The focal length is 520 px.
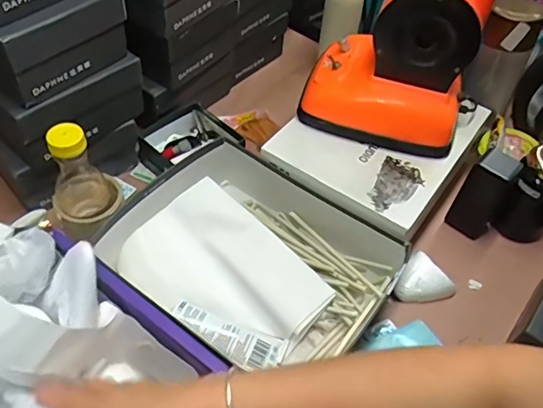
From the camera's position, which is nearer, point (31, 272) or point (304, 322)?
point (31, 272)

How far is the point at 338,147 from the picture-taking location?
2.351ft

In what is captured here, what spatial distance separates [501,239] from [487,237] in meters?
0.019

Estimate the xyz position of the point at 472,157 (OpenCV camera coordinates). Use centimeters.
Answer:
(33.0, -7.6, 84.8)

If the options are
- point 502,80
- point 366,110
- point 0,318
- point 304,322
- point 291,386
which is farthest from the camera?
point 502,80

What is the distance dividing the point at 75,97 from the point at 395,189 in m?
0.423

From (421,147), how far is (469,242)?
179mm

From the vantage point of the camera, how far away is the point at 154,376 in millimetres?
513

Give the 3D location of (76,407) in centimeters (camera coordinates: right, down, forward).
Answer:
(-15.6, 16.2, 41.3)

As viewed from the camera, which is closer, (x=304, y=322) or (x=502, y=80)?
(x=304, y=322)

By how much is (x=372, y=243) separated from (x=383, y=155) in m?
0.125

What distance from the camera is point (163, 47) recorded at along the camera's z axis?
724mm

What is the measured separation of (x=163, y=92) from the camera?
78.4 centimetres

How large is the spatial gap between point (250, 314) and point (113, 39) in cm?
38.2

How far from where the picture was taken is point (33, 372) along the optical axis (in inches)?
16.51

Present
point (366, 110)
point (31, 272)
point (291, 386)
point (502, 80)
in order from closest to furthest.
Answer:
point (291, 386)
point (31, 272)
point (366, 110)
point (502, 80)

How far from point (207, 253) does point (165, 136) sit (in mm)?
267

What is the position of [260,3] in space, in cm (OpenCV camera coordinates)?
(-1.8, -33.2, 85.8)

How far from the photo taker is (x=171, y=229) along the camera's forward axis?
0.669 meters

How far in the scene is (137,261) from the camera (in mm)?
657

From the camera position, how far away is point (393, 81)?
2.271ft

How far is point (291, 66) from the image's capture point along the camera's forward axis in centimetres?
101.0
